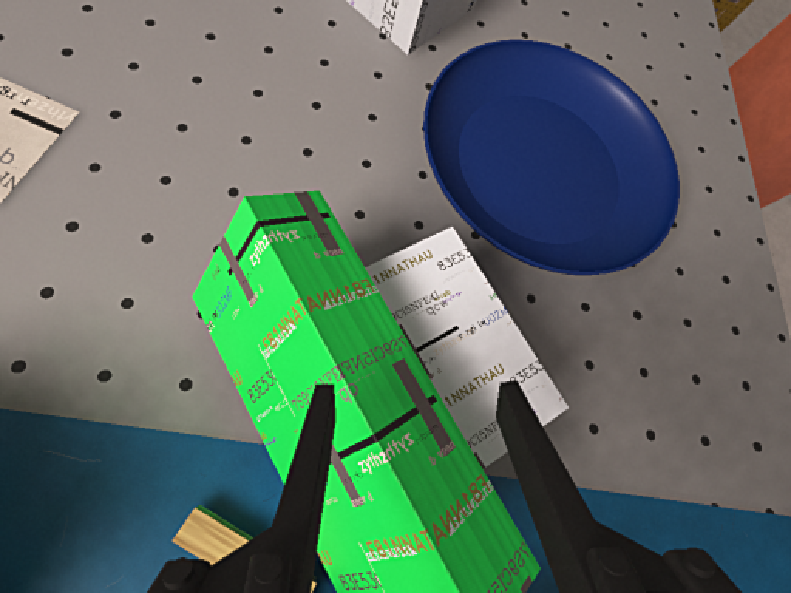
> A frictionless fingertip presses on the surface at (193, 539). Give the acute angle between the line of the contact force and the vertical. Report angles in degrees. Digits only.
0
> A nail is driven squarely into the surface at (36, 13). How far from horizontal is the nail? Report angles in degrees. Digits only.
90
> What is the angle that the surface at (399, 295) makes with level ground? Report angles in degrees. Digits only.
0
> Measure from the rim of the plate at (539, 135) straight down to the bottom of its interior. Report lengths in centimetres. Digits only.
2.2
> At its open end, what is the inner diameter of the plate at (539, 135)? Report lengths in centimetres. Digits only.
18.4
